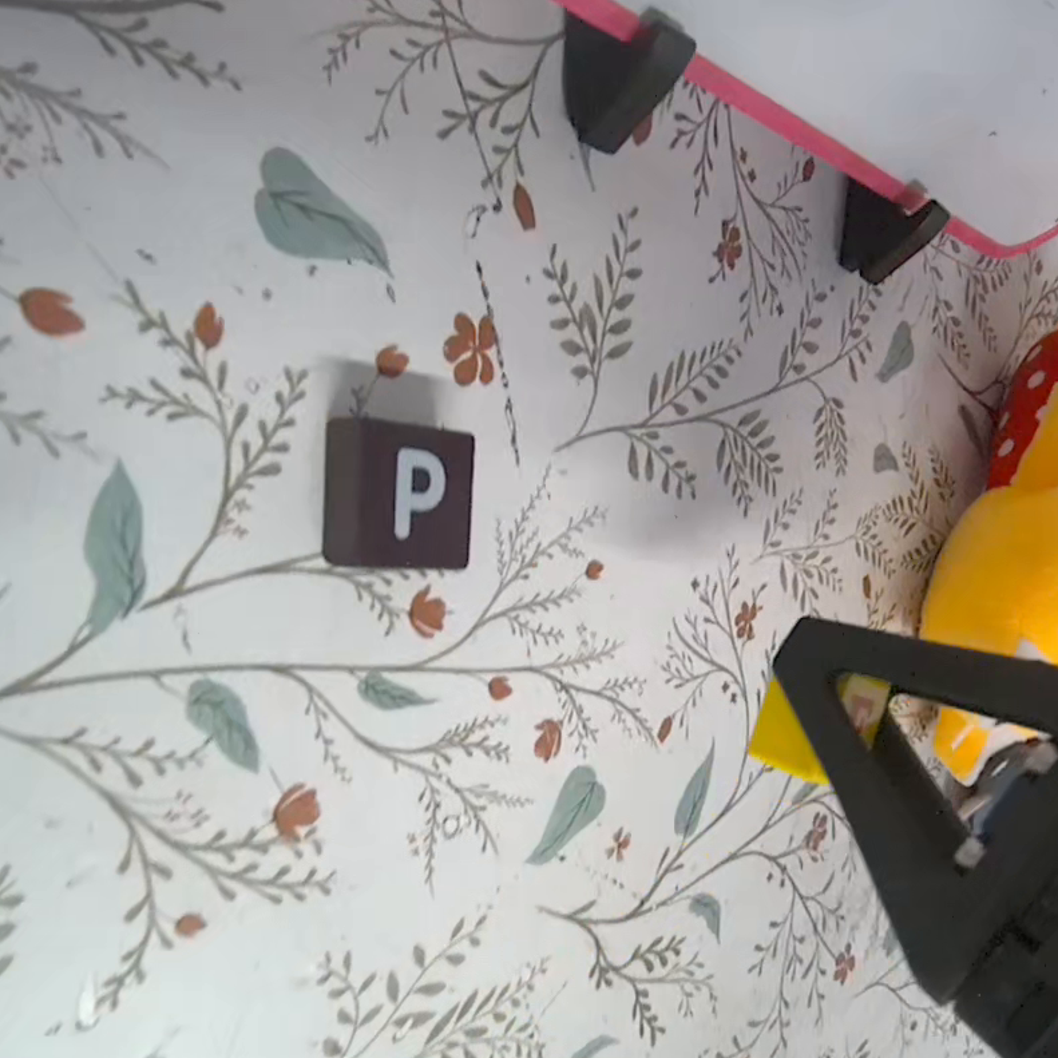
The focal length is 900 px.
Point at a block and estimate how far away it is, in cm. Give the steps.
Pixel: (395, 507)
Edge pixels: (326, 490), (473, 496)
Size in the image = √((473 − 326)² + (496 − 490)²) = 147 px
Physical size ≈ 3.2 cm
Depth = focal length × physical size / size in the image = 900 × 3.2 / 147 = 19.6 cm
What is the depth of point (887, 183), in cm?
28.9
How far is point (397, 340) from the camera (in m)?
0.203
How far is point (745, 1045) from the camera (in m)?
0.350
